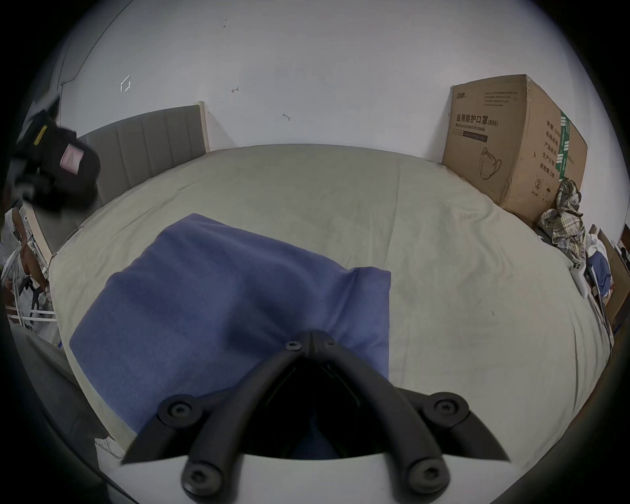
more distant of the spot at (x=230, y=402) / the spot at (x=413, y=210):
the spot at (x=413, y=210)
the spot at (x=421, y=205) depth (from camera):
12.1 inches
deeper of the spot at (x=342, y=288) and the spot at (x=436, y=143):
the spot at (x=436, y=143)
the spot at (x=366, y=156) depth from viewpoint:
26.9 inches
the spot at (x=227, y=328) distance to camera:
4.6 inches
